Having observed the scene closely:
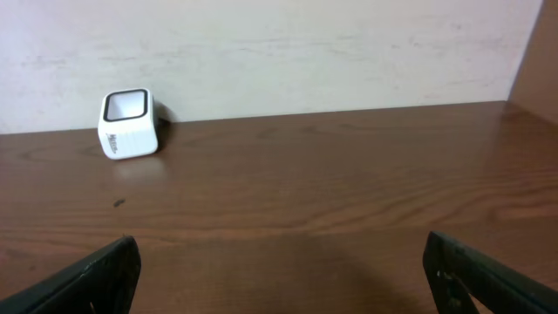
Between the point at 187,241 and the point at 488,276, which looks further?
the point at 187,241

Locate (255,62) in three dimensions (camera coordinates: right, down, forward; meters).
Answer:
(-0.040, -0.182, 0.550)

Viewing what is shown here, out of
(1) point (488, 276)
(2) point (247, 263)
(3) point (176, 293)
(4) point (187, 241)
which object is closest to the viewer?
(1) point (488, 276)

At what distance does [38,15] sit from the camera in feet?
1.619

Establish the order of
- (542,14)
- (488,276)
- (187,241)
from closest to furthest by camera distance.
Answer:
(488,276) → (187,241) → (542,14)

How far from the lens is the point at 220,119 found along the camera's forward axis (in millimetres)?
604

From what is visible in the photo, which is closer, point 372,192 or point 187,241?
point 187,241

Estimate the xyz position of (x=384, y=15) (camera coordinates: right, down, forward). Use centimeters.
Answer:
(20.0, -25.9, 51.7)

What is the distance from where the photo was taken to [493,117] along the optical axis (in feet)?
1.807

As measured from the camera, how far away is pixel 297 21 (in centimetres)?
51.6

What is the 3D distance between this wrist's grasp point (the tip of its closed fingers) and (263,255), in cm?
21.1

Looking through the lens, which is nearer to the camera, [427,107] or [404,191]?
[404,191]

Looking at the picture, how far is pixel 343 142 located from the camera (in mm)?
493

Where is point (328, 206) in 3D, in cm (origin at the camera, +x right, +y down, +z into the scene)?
(6.5, 6.3, 35.5)

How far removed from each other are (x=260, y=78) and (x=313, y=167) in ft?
0.777

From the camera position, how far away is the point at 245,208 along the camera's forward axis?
1.177 feet

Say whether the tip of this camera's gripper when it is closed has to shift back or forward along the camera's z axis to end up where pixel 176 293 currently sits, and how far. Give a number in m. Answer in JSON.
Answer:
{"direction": "forward", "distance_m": 0.168}

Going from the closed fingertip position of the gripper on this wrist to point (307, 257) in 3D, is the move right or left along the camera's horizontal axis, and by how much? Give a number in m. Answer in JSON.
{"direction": "right", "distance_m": 0.032}

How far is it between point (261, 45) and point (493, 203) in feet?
1.448

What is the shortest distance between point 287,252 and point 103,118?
14.93 inches

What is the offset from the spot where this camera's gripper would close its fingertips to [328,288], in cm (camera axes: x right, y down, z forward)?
(4.8, 8.7, 16.4)

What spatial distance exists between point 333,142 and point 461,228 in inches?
9.30

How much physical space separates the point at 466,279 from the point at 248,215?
290mm

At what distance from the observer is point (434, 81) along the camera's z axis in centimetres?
58.8

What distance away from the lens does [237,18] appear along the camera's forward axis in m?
0.510

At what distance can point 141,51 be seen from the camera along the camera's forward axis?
1.742 feet

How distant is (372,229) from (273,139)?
253mm
